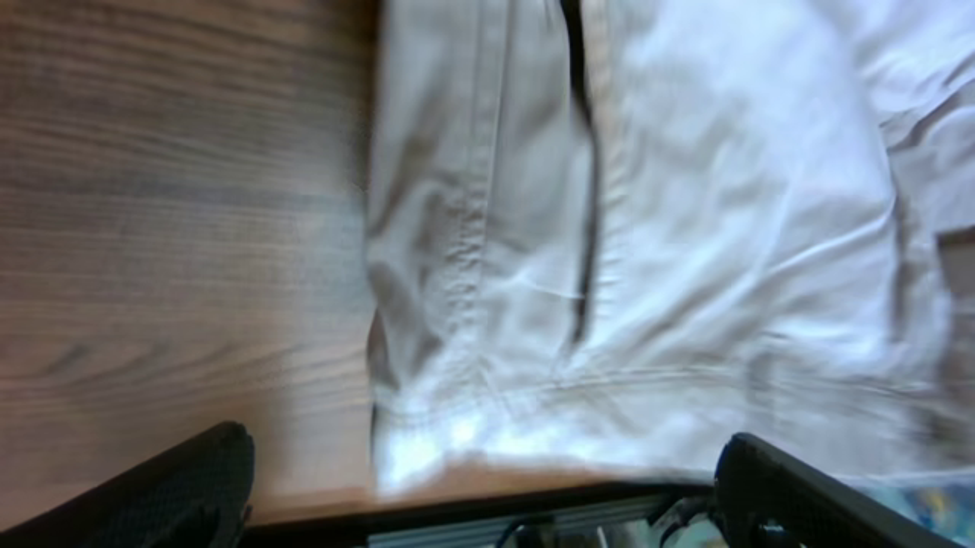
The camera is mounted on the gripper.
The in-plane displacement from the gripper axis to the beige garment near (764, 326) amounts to 7 inches right and 4 inches down.
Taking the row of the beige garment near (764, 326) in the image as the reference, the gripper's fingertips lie below it.
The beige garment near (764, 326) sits 11 inches from the gripper's fingertips.
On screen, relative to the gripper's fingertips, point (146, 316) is higher.
